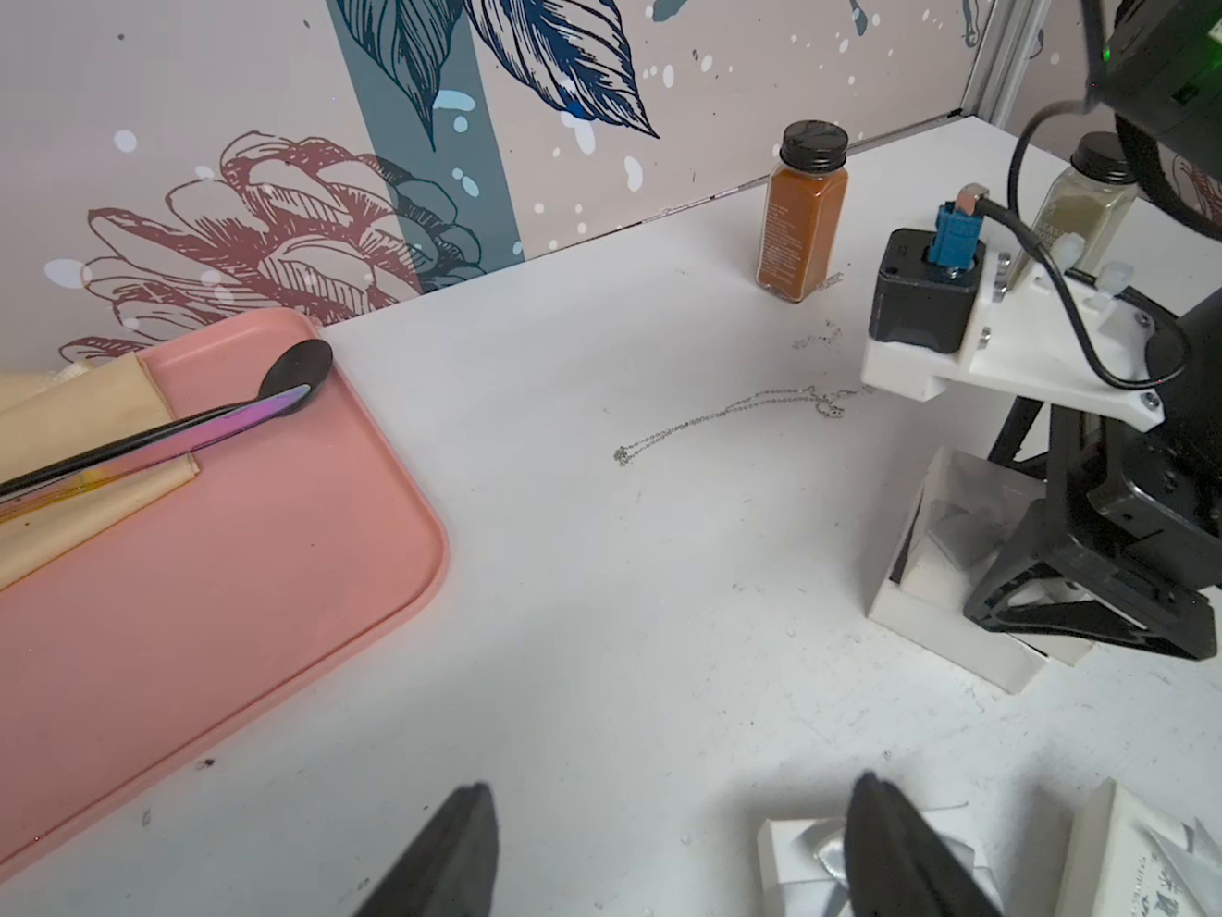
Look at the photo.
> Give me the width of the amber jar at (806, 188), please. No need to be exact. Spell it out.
Five centimetres.
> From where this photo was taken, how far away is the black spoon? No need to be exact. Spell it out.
Thirty-nine centimetres.
